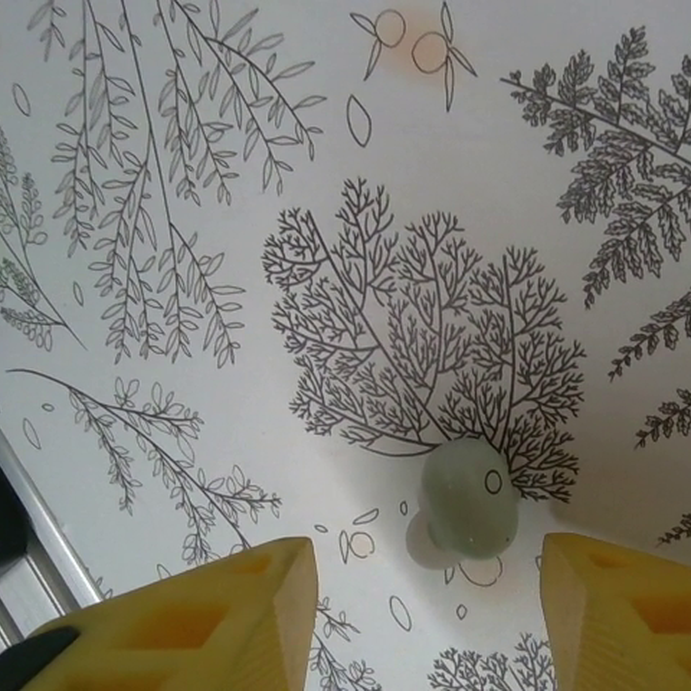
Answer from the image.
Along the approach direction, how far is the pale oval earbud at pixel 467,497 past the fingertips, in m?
0.007 m
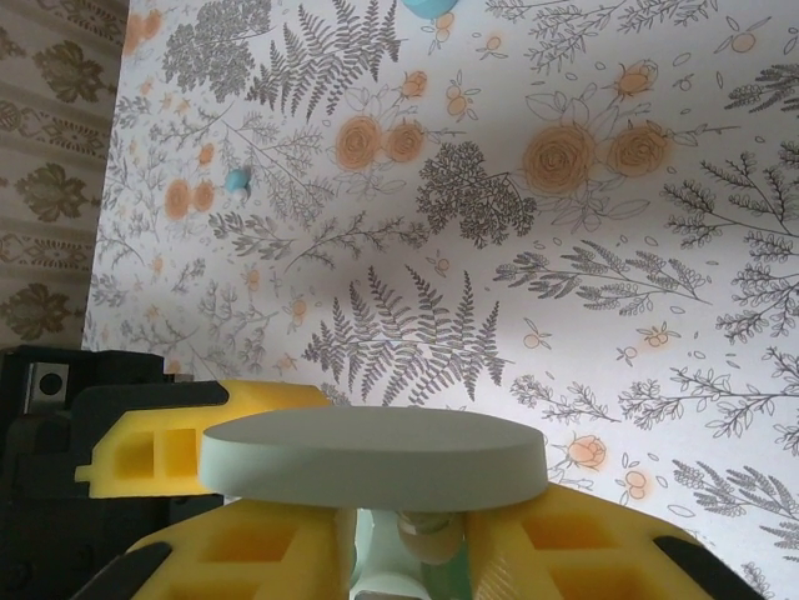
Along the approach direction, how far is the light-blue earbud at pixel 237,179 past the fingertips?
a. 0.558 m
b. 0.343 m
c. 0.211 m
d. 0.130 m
b
